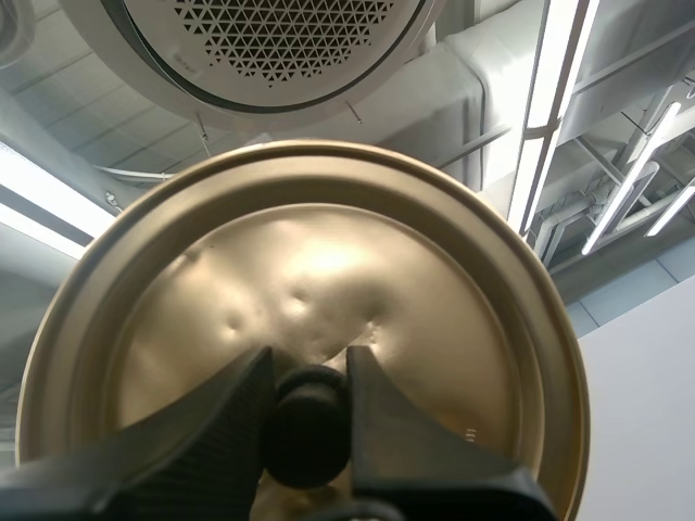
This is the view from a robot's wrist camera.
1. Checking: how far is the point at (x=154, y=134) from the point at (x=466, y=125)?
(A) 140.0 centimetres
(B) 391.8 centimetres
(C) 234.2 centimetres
(A)
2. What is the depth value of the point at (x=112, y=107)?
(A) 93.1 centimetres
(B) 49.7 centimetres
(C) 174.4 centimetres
(C)
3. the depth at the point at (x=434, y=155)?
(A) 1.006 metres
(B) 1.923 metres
(B)
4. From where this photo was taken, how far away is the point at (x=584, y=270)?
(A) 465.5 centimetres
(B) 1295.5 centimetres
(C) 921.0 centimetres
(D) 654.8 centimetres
(A)
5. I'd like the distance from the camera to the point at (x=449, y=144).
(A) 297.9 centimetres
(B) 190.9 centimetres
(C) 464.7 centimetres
(B)
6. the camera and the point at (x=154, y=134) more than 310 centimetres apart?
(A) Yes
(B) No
(B)
